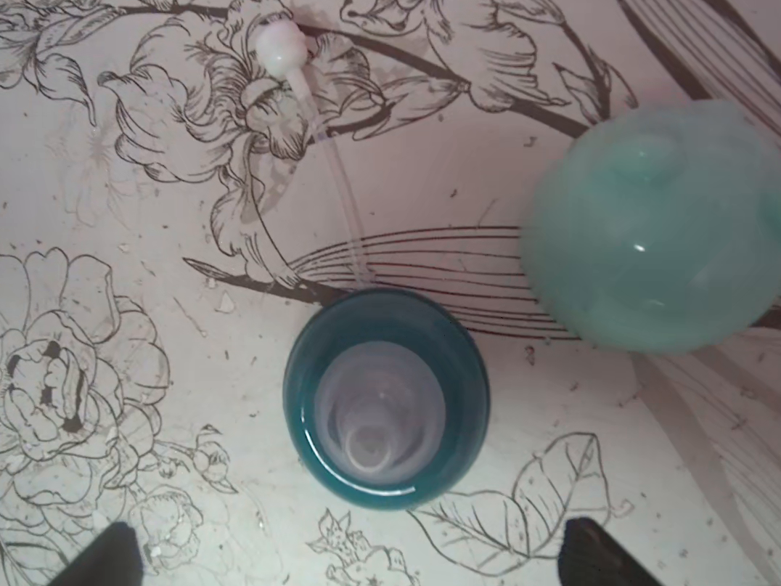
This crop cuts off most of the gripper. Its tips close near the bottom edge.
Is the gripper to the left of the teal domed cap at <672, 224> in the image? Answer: yep
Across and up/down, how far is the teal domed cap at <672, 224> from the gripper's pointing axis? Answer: right: 76 mm / up: 46 mm
